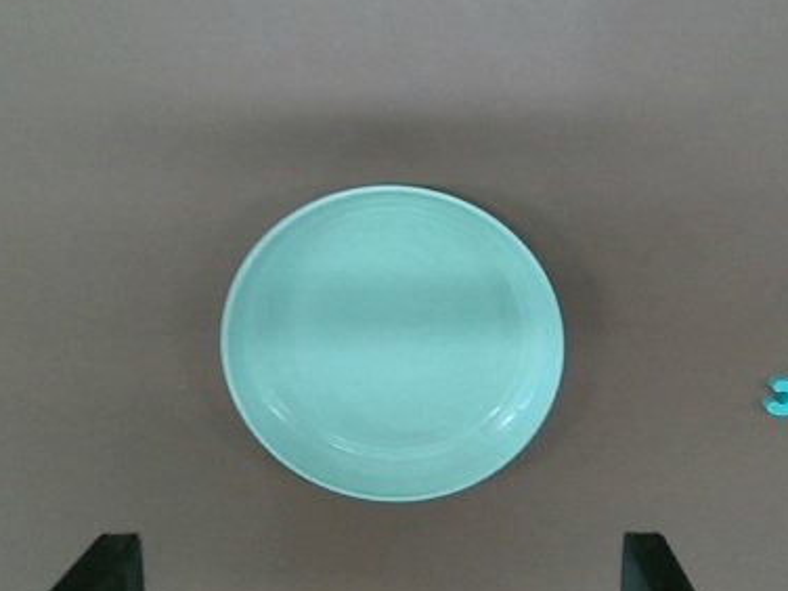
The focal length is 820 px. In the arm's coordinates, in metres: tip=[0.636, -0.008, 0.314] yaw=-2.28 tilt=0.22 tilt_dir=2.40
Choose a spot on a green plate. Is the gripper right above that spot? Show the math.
Green plate: at (395, 334)
Where the gripper would land: (420, 196)
Error right in the picture ~ -0.017 m
Error up in the picture ~ -0.089 m
Picture right, in the arm's axes = (cos(yaw), sin(yaw)) = (cos(-2.28), sin(-2.28)) = (-0.651, -0.759)
Picture up, in the arm's axes = (-sin(yaw), cos(yaw)) = (0.759, -0.651)
Move = error right * picture right + error up * picture up = -0.017 * (-0.651, -0.759) + (-0.089) * (0.759, -0.651) = (-0.056, 0.071) m
Goal = tip + move = (0.636, -0.008) + (-0.056, 0.071) = (0.580, 0.063) m
Distance to move = sqrt((-0.056)**2 + 0.071**2) = 0.090 m
Lined up (within 0.02 m)? 0.090 >= 0.02, so no
